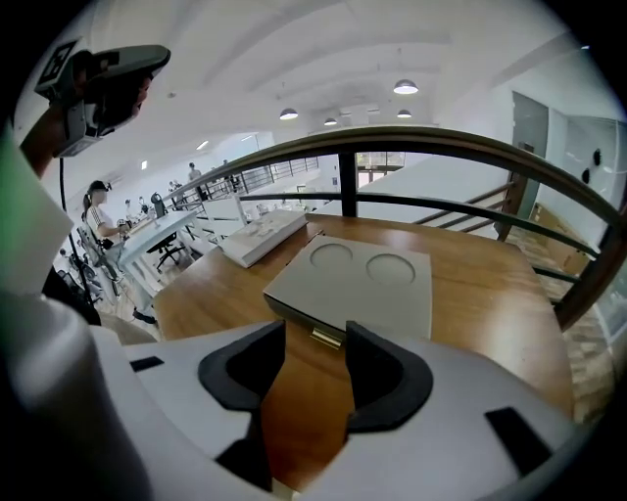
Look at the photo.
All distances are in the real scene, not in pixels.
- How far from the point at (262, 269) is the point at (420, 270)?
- approximately 34.4cm
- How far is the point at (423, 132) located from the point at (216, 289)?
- approximately 71.6cm
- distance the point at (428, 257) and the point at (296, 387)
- approximately 29.3cm
